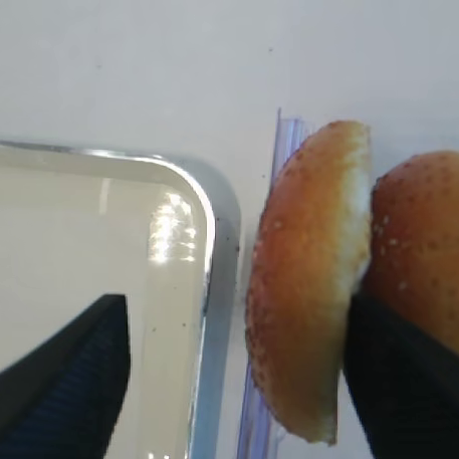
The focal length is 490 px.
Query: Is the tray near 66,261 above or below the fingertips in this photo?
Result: above
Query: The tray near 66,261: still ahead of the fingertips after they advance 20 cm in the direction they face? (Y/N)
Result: N
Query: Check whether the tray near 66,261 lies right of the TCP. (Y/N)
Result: N
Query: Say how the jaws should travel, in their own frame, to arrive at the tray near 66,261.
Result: 7.8 cm left / 2.9 cm down / 9.8 cm forward
